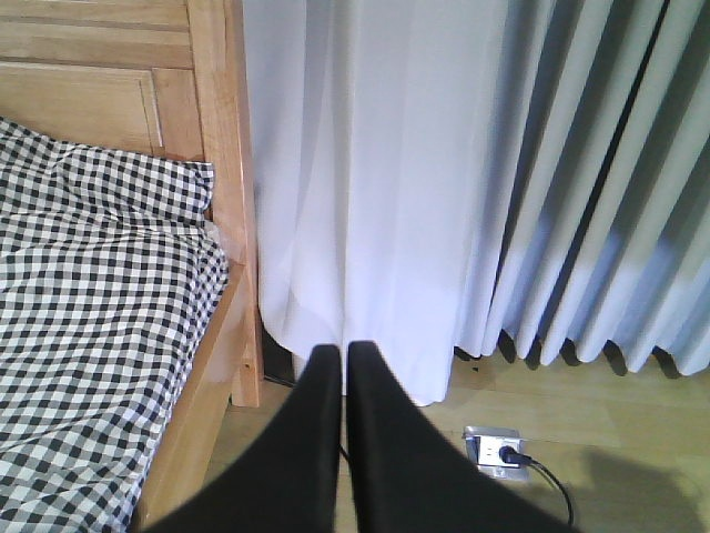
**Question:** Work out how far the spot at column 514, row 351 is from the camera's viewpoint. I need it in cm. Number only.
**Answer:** 144.1

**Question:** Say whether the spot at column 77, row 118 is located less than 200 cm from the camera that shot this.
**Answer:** Yep.

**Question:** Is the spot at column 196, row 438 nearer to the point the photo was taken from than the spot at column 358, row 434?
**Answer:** Nope.

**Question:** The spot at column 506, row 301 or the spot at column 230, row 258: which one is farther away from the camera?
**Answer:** spot at column 506, row 301

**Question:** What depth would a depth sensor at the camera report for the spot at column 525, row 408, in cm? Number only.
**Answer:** 129.5

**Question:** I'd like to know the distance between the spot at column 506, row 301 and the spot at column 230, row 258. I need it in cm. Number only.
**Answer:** 64.7

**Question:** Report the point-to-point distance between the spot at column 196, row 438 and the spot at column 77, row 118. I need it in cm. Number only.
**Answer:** 53.5

